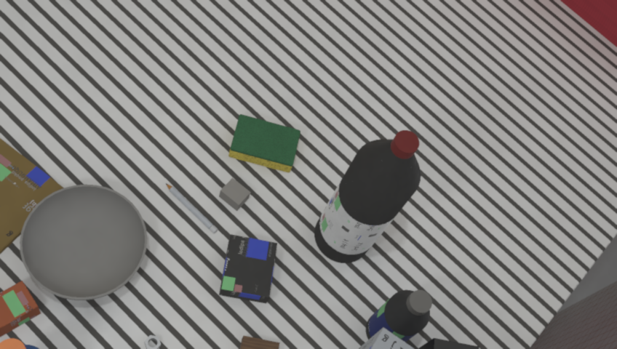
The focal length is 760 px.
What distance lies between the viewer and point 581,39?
1.433 metres

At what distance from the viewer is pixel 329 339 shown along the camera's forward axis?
1.089 m

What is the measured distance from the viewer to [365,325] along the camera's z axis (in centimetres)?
110.8

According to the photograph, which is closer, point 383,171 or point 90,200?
point 383,171

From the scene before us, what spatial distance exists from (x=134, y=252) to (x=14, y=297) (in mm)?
166

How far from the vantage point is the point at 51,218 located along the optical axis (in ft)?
3.492

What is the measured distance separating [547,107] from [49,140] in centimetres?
83.6

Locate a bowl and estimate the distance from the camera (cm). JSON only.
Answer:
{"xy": [83, 242], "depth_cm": 107.2}

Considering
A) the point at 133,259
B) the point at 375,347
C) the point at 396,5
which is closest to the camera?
the point at 375,347

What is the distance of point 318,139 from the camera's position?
1225mm

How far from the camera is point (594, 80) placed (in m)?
1.396

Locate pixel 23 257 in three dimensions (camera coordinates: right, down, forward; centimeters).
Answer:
(-37.5, 10.9, 100.6)

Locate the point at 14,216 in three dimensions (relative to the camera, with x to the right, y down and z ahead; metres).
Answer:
(-0.409, 0.058, 1.063)

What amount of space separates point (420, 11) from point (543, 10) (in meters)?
0.250

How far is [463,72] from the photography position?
1343 millimetres

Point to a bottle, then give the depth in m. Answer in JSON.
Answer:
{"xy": [369, 197], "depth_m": 0.940}

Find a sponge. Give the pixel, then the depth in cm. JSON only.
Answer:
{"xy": [264, 143], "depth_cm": 116.9}

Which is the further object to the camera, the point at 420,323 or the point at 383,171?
the point at 420,323

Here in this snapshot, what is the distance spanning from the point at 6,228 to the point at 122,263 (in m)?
0.166

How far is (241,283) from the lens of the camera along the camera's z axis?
106.7 centimetres

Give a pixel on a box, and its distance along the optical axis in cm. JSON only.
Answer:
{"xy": [248, 269], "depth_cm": 107.8}
